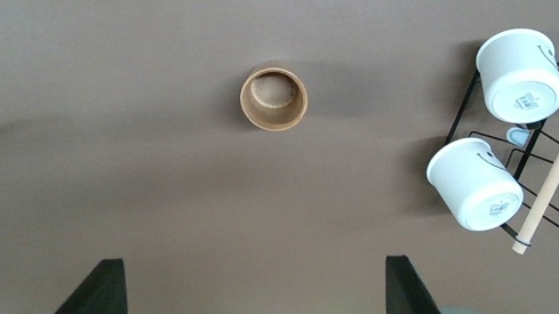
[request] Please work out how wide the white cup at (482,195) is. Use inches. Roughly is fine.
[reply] 3 inches
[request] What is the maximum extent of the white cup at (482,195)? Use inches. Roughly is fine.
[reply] 5 inches
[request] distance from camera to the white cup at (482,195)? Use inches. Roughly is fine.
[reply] 21 inches
